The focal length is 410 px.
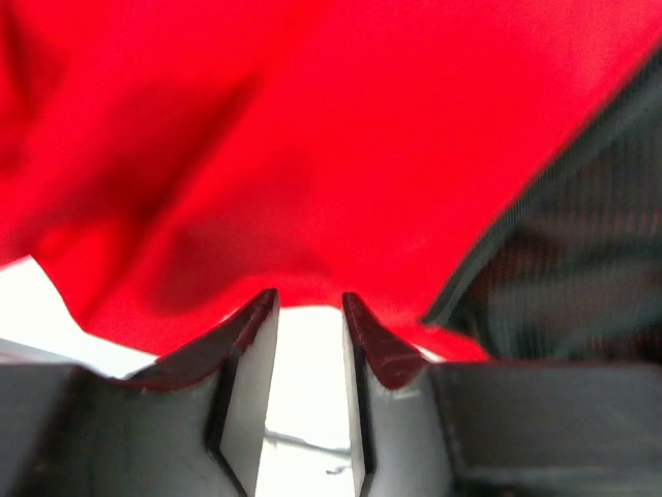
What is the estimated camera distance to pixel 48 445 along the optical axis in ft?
0.11

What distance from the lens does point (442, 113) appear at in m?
0.15

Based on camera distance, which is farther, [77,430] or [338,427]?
[338,427]

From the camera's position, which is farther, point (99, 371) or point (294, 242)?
point (99, 371)

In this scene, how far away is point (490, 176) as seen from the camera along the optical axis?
0.17 meters

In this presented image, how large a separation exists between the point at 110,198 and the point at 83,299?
4.4cm

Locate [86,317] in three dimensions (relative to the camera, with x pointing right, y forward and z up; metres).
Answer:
(-0.098, 0.166, -0.027)

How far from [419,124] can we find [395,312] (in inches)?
3.44

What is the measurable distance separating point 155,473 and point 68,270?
0.459 ft

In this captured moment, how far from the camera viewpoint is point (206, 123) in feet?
0.48

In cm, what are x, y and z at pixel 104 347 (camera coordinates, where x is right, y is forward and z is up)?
(-11.7, 21.6, -5.1)

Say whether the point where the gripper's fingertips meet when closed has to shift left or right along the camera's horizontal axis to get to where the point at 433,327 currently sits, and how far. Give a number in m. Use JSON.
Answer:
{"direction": "right", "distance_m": 0.059}

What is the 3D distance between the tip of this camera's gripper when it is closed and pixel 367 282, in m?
0.05

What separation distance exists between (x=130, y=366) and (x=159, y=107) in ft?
0.49

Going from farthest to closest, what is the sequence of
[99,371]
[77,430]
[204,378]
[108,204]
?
[99,371], [108,204], [204,378], [77,430]

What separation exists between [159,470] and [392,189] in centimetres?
13.8

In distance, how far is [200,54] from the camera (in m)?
0.13

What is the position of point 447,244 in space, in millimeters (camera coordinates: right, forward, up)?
(56, 182, 3)

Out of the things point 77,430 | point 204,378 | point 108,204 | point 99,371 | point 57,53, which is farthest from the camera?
point 99,371

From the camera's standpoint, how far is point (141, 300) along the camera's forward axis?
6.62 inches

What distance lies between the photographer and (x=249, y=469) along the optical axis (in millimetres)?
95

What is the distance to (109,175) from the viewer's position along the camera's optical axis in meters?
0.15

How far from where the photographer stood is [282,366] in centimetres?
23.0

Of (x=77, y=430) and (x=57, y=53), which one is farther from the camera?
(x=57, y=53)

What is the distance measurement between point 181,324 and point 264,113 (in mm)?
97

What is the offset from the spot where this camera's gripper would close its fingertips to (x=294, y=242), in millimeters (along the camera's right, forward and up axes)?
(-7, 27, 21)

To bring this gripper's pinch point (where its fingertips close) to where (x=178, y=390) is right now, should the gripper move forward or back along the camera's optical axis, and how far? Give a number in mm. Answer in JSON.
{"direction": "back", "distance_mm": 98}
